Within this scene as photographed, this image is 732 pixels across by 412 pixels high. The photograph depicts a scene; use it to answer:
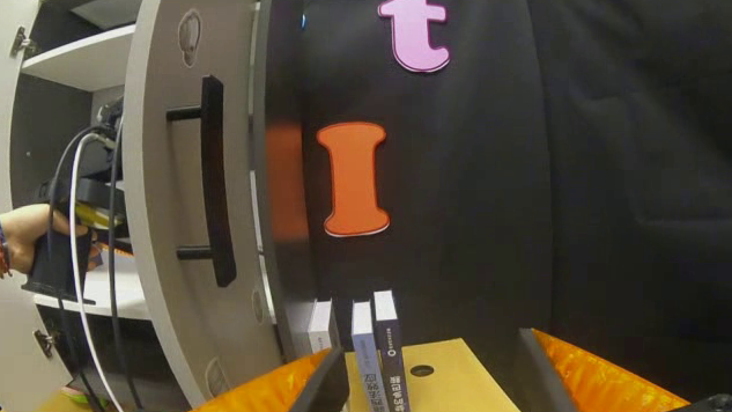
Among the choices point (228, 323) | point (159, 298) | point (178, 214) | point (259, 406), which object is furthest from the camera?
point (228, 323)

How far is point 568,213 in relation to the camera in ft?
3.114

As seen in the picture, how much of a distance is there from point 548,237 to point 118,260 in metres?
1.183

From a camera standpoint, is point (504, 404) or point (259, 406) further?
point (504, 404)

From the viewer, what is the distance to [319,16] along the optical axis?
894 mm

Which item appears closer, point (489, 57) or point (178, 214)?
point (178, 214)

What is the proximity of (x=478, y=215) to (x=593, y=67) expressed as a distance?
0.586 meters

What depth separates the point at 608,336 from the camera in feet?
2.710

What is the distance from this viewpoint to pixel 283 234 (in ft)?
1.724

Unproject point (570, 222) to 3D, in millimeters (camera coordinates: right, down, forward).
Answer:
(583, 61, 944)

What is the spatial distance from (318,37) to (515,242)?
85.1 cm

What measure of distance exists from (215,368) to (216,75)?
287 mm

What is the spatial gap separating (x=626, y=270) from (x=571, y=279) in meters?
0.192

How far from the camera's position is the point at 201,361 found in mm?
228

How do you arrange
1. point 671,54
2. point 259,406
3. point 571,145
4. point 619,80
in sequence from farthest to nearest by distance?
point 571,145 → point 619,80 → point 671,54 → point 259,406

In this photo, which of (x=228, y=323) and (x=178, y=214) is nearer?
(x=178, y=214)

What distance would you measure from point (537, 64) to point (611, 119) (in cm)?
30.8

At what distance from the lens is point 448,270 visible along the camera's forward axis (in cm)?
98.7

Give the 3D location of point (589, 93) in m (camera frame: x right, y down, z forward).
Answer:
(0.609, -0.354, 0.842)

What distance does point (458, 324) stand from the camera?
39.47 inches

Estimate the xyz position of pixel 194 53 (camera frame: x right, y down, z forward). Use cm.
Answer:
(-14.2, -13.3, 25.0)

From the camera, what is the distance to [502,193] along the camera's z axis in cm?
97.4

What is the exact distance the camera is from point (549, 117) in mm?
971
